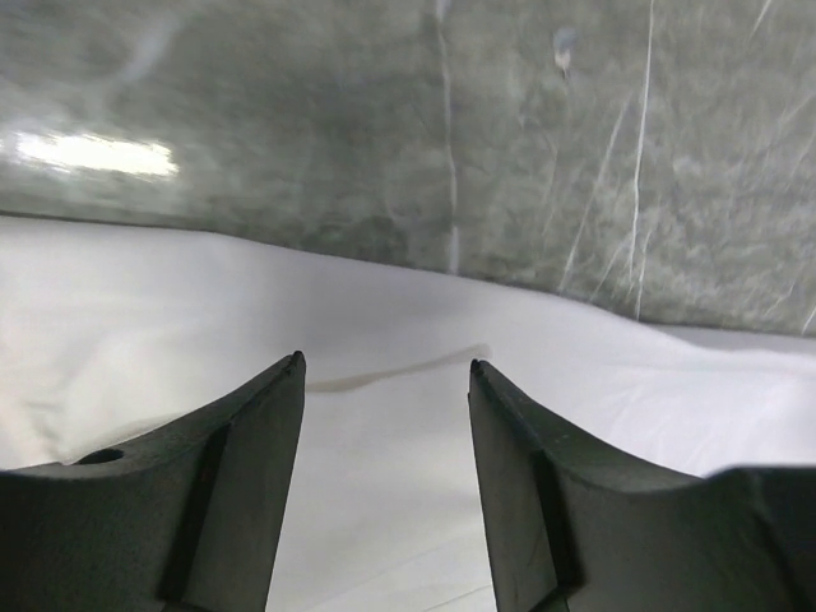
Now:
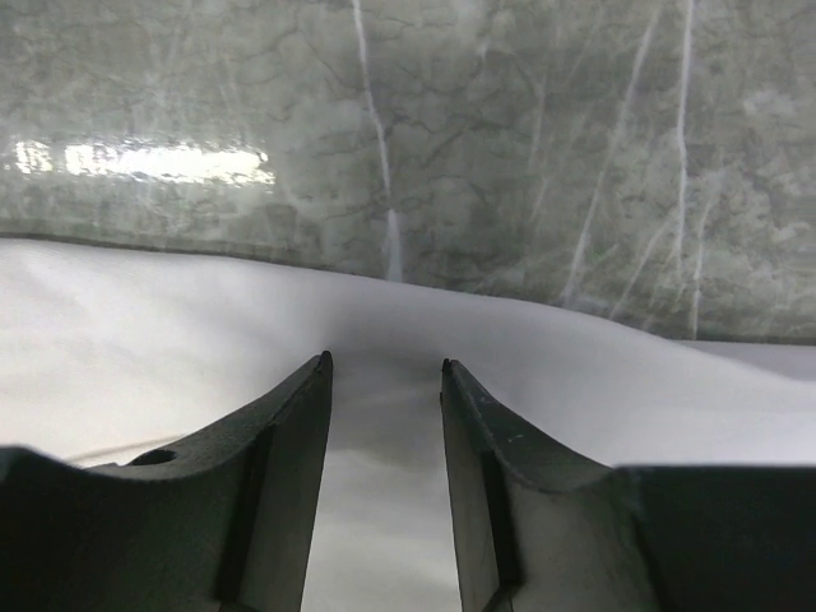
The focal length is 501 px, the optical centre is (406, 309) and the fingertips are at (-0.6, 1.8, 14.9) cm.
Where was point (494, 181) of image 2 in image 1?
[522, 209]
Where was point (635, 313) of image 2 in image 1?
[602, 302]
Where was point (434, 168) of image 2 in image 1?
[485, 198]
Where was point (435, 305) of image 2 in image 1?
[476, 295]
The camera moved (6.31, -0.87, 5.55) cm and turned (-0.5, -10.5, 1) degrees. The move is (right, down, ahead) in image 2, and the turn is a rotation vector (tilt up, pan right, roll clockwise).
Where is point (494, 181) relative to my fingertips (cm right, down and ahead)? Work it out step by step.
Same point in image 1: (522, 209)
Lens distortion: small
Without the rotation = (522, 209) rotated by (0.5, 10.5, -1) degrees = (623, 195)
Parallax in x = 623 − 494 = 129 px
Pixels from centre = 623 − 406 = 217 px
Depth = (focal length × move right − pixels from centre × move ahead) / parallax = (501 × 6.31 − 217 × 5.55) / 129 = (3161.31 − 1204.35) / 129 = 1956.96 / 129 = 15.2 cm
Right of the camera = (x − centre x) × depth / focal length = (494 − 406) × 15.2 / 501 = 2.7 cm
Down from the camera = (y − centre y) × depth / focal length = (181 − 309) × 15.2 / 501 = -3.9 cm
From the fingertips = (right, down, depth) − fingertips = (2.7, -3.9, 15.2) − (-0.6, 1.8, 14.9) = (3.3, -5.7, 0.3) cm
Between the fingers? no
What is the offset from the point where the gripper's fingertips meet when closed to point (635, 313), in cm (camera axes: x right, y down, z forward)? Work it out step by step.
Same point in image 1: (602, 302)
Lens distortion: small
Without the rotation = (602, 302) rotated by (0.5, 10.5, -1) degrees = (717, 292)
Parallax in x = 717 − 635 = 82 px
Pixels from centre = 717 − 406 = 311 px
Depth = (focal length × move right − pixels from centre × move ahead) / parallax = (501 × 6.31 − 311 × 5.55) / 82 = (3161.31 − 1726.05) / 82 = 1435.26 / 82 = 17.5 cm
Right of the camera = (x − centre x) × depth / focal length = (635 − 406) × 17.5 / 501 = 8.0 cm
Down from the camera = (y − centre y) × depth / focal length = (313 − 309) × 17.5 / 501 = 0.1 cm
From the fingertips = (right, down, depth) − fingertips = (8.0, 0.1, 17.5) − (-0.6, 1.8, 14.9) = (8.6, -1.7, 2.6) cm
Between the fingers? no
